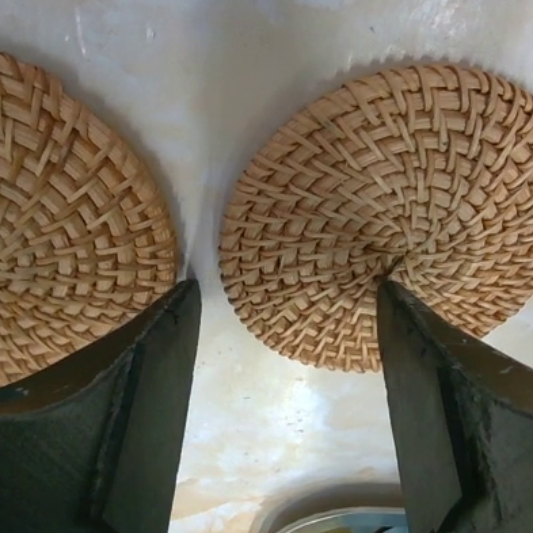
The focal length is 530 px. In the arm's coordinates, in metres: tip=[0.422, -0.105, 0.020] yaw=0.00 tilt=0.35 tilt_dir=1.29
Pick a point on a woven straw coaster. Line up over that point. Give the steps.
Woven straw coaster: at (433, 178)
Going straight down, the gripper lands at: (287, 291)
Error right in the picture ~ 0.037 m
Error up in the picture ~ 0.034 m
Picture right, in the arm's axes = (cos(yaw), sin(yaw)) = (cos(0.00), sin(0.00)) = (1.000, 0.000)
Picture up, in the arm's axes = (-sin(yaw), cos(yaw)) = (0.000, 1.000)
Move = error right * picture right + error up * picture up = 0.037 * (1.000, 0.000) + 0.034 * (0.000, 1.000) = (0.037, 0.034) m
New position = tip + move = (0.422, -0.105) + (0.037, 0.034) = (0.459, -0.071) m
Length of the move = sqrt(0.037**2 + 0.034**2) = 0.050 m
Lined up already (within 0.02 m)? 0.050 >= 0.02, so no
